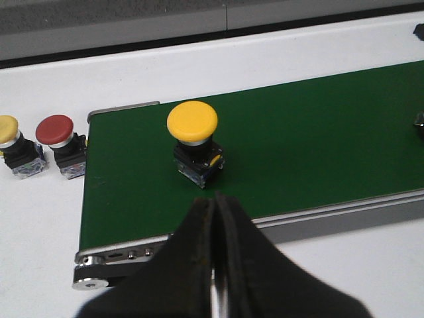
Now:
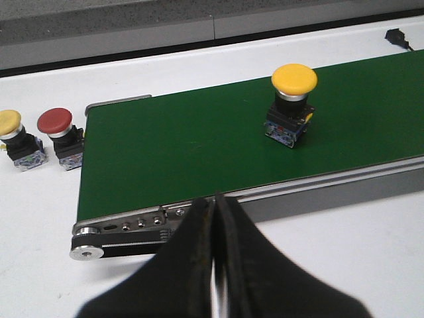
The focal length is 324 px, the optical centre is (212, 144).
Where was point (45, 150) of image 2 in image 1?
[45, 155]
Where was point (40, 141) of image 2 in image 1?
[40, 146]
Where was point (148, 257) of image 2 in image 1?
hidden
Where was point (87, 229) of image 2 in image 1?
[90, 258]
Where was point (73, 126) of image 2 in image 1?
[75, 133]
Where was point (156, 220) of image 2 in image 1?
hidden
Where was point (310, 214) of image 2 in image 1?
[329, 237]
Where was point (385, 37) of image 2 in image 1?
[414, 32]
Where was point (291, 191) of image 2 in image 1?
[312, 218]
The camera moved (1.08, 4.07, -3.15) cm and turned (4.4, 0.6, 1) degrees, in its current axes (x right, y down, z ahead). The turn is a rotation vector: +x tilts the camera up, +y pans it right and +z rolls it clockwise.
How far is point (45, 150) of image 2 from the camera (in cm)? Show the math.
Match in image 1: (45, 155)
Lens distortion: small
With the camera's turn undone = (45, 155) rotated by (-4.4, -0.6, -1) degrees = (40, 183)
Shift in y = 183 - 150 = 33 px
Pixels from centre = 183 - 144 = 39 px
Depth = (focal length × move down - pixels from centre × move ahead) / shift = (324 × 4.07 - 39 × (-3.15)) / 33 = (1318.68 - (-122.85)) / 33 = 1441.53 / 33 = 43.7 cm
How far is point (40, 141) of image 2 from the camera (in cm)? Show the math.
Match in image 1: (40, 146)
Lens distortion: small
With the camera's turn undone = (40, 146) rotated by (-4.4, -0.6, -1) degrees = (35, 174)
Shift in y = 174 - 141 = 33 px
Pixels from centre = 174 - 144 = 30 px
Depth = (focal length × move down - pixels from centre × move ahead) / shift = (324 × 4.07 - 30 × (-3.15)) / 33 = (1318.68 - (-94.5)) / 33 = 1413.18 / 33 = 42.8 cm
